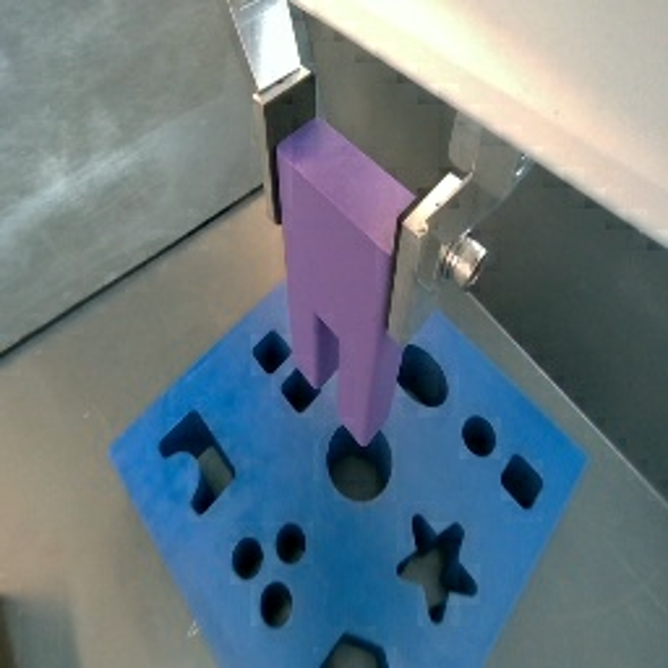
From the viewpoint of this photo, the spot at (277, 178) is 0.14 m away.
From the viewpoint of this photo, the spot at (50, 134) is 0.36 m away.
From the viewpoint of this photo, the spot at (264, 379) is 0.29 m away.
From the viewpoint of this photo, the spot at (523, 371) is 0.35 m away.
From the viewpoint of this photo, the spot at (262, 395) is 0.29 m away.
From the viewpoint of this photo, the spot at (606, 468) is 0.31 m away.
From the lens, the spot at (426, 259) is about 0.11 m away.
